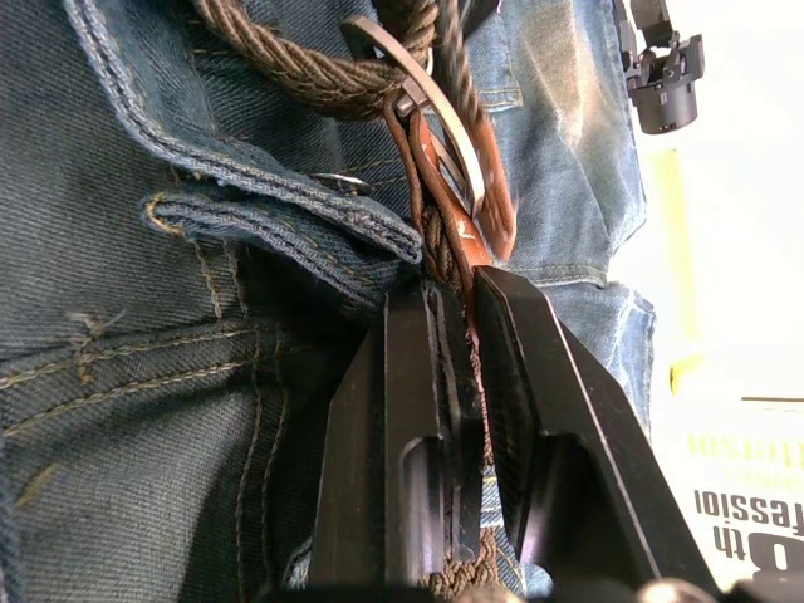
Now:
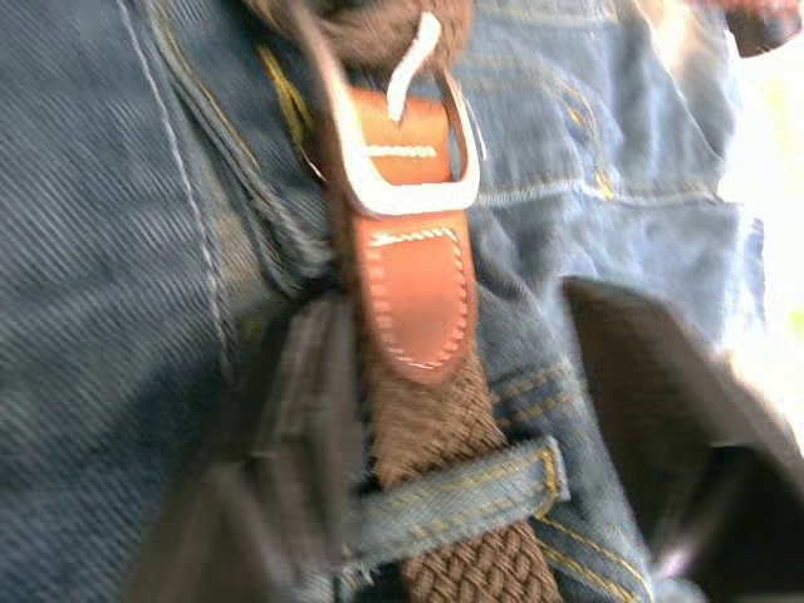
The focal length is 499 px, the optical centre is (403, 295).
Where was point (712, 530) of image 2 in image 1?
on the gripper
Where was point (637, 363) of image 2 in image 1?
on the gripper
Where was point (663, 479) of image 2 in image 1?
on the gripper
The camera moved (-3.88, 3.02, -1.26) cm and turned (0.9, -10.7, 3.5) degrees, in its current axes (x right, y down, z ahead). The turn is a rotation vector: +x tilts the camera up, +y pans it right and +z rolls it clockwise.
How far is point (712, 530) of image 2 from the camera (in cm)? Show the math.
In image 1: it moves with the camera, so can't triangulate
Depth ≈ 6.3 cm
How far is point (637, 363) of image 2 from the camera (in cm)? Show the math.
In image 1: it moves with the camera, so can't triangulate
Depth ≈ 7.3 cm
